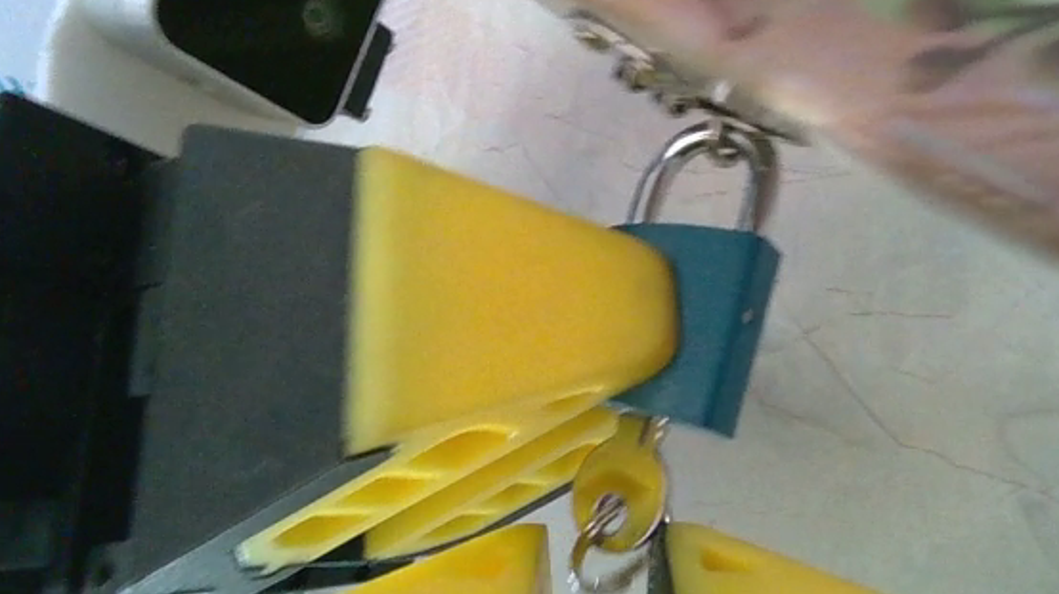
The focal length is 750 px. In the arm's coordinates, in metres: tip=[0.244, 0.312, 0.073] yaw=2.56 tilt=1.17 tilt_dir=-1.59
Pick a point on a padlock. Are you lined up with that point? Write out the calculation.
Padlock: at (715, 319)
Spot straight below the gripper: (599, 562)
Gap right in the picture ~ 0.023 m
Gap up in the picture ~ 0.025 m
Picture right, in the arm's axes = (cos(yaw), sin(yaw)) = (cos(2.56), sin(2.56)) = (-0.836, 0.549)
Picture up, in the arm's axes = (-sin(yaw), cos(yaw)) = (-0.549, -0.836)
Move = gap right * picture right + gap up * picture up = 0.023 * (-0.836, 0.549) + 0.025 * (-0.549, -0.836) = (-0.033, -0.008) m
Target = tip + move = (0.244, 0.312) + (-0.033, -0.008) = (0.211, 0.304) m
Distance to move = sqrt((-0.033)**2 + (-0.008)**2) = 0.034 m
Lined up (within 0.02 m)? 0.034 >= 0.02, so no
